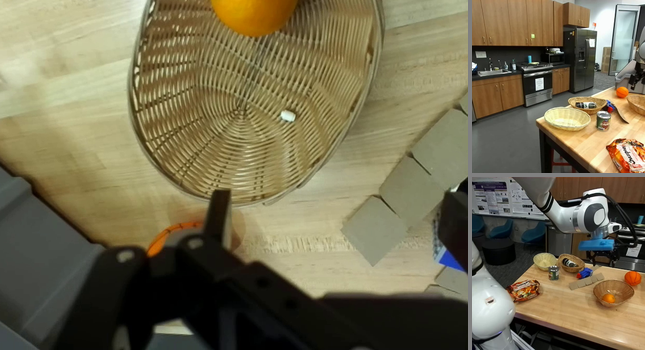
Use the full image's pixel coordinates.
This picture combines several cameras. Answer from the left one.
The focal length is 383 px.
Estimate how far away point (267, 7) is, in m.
0.24
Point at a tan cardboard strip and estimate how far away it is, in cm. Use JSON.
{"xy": [453, 141], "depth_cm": 28.6}
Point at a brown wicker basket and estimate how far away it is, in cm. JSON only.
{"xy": [244, 157], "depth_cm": 34.3}
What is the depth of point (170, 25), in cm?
28.1
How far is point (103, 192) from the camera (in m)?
0.44
